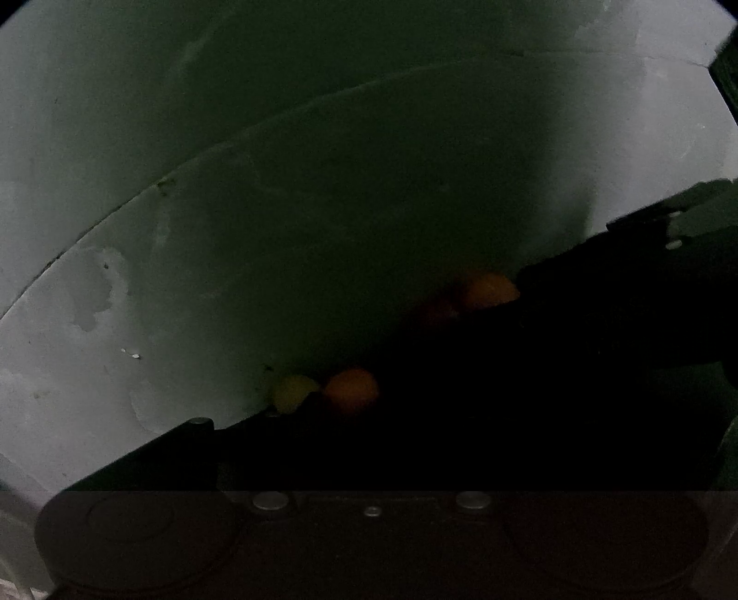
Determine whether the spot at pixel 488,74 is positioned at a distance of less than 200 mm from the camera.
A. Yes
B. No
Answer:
A
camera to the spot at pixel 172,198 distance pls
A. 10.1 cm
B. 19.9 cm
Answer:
A
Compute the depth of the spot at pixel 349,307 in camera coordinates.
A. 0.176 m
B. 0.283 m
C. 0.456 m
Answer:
A
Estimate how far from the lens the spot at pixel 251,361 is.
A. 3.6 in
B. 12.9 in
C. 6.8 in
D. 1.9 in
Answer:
C
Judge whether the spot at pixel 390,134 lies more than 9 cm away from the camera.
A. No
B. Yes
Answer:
B
